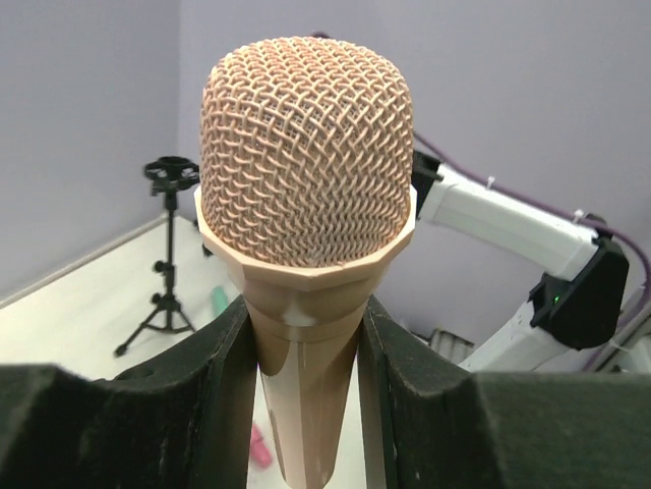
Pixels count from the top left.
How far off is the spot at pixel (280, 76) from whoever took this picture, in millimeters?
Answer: I'd say 73 millimeters.
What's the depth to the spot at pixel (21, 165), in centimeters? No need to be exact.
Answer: I'd say 66 centimeters.
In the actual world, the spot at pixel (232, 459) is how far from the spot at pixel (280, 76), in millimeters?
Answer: Roughly 82 millimeters.
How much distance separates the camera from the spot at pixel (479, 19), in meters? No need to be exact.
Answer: Approximately 0.63 meters.
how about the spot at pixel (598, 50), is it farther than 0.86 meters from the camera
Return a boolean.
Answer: False
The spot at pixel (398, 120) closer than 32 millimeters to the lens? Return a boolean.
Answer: False
